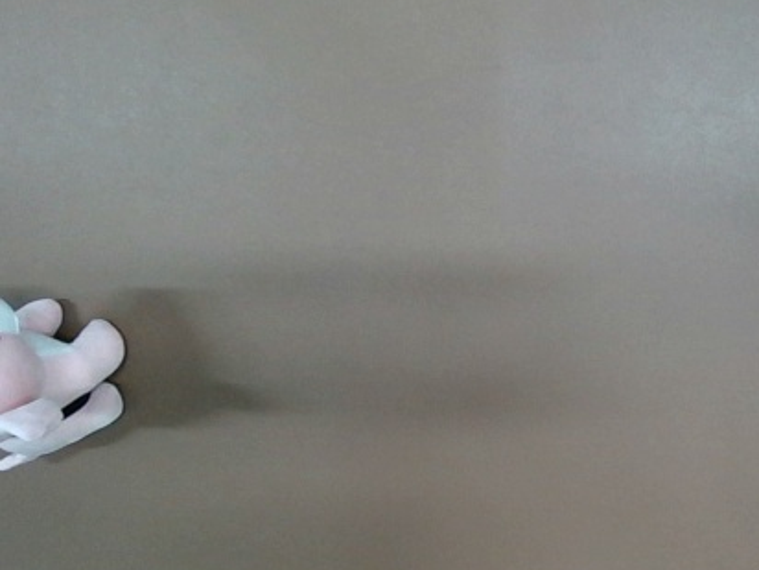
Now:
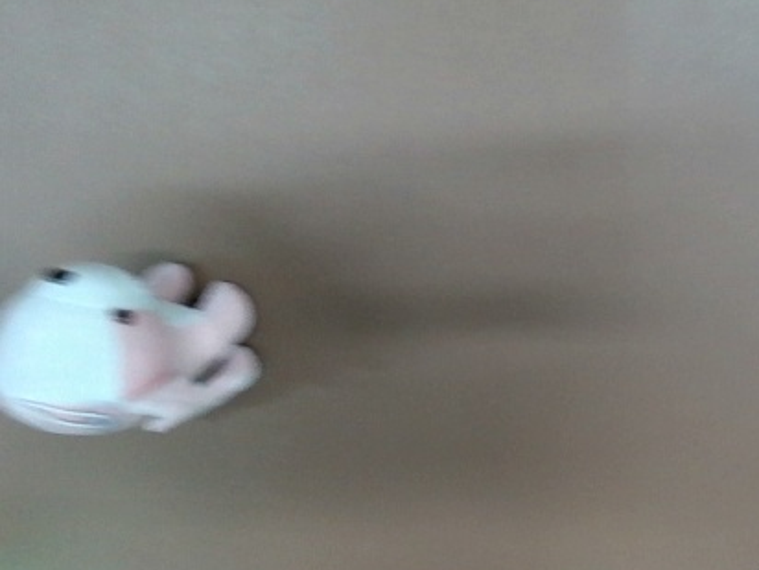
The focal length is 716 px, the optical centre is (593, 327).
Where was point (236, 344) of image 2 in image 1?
[102, 379]
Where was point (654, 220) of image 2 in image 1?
[516, 281]
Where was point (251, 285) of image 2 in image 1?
[124, 327]
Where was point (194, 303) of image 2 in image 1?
[64, 338]
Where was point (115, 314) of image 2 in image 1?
out of view
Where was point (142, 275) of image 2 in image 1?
[9, 310]
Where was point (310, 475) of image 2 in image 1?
[165, 519]
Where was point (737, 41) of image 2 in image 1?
[589, 133]
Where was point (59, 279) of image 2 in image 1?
out of view
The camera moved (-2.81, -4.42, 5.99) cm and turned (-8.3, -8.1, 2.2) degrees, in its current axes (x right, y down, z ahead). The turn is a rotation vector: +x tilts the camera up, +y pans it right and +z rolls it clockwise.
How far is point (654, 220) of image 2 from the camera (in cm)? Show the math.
Same point in image 1: (516, 281)
Lens distortion: small
Without the rotation = (516, 281) rotated by (8.3, 8.1, -2.2) degrees = (613, 177)
Shift in y = 177 - 220 = -43 px
Pixels from centre = 177 - 327 = -150 px
Depth = (focal length · move down - pixels from centre · move ahead) / shift = (716 · (-4.42) - (-150) · 5.99) / (-43) = (-3164.72 - (-898.5)) / (-43) = -2266.22 / (-43) = 52.7 cm
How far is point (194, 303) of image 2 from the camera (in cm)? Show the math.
Same point in image 1: (64, 338)
Lens distortion: too large to triangulate
Depth ≈ 59.1 cm
